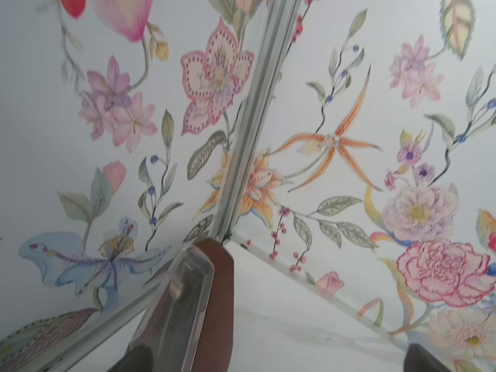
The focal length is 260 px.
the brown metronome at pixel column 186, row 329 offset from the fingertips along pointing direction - 10.7 centimetres.
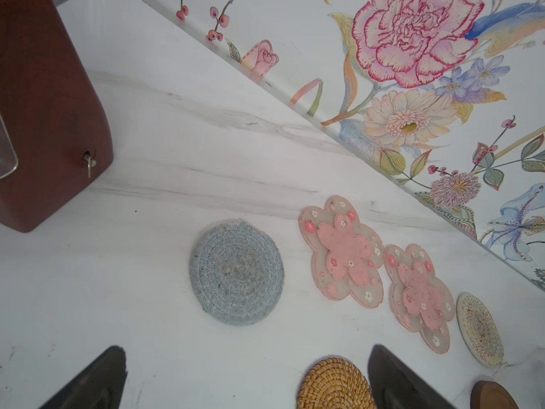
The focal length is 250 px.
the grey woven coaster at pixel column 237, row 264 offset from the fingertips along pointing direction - 16.2 centimetres.
